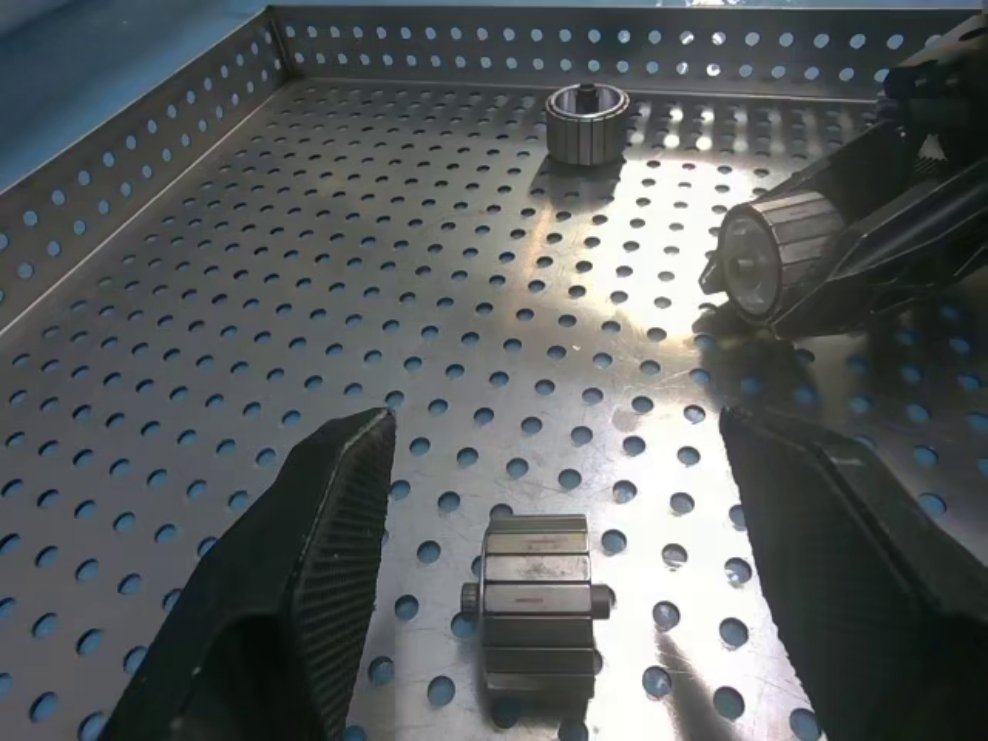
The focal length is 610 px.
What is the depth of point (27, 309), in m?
0.24
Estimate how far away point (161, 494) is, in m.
0.17
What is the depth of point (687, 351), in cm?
18.9
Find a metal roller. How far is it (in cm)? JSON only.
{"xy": [584, 115], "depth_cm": 24.8}
